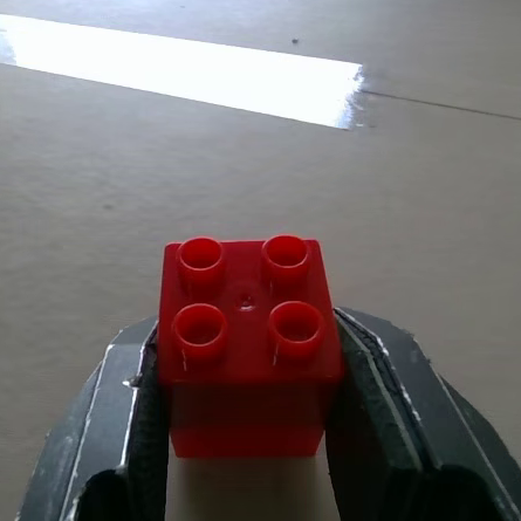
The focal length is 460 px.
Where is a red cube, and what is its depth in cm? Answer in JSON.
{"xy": [251, 360], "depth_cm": 7.4}
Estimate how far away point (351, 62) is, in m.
0.225
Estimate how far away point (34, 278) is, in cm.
14.2
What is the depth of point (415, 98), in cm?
19.7
